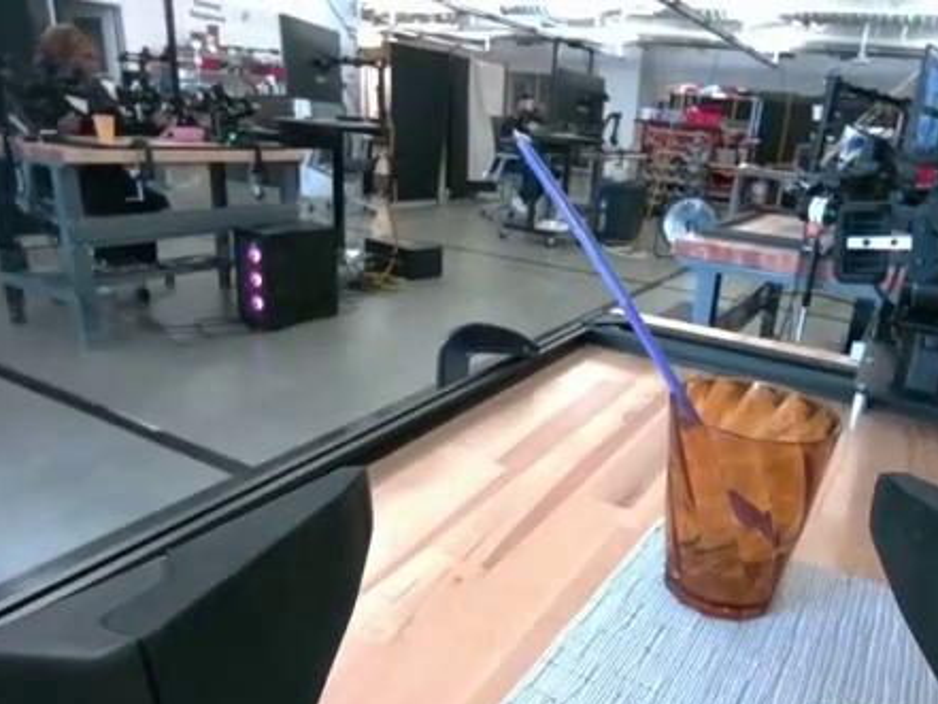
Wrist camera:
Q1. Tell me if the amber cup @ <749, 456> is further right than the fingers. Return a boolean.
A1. True

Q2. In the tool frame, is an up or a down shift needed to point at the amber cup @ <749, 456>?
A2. Move down.

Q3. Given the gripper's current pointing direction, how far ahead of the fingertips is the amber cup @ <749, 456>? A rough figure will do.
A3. The amber cup @ <749, 456> is 8 inches ahead.

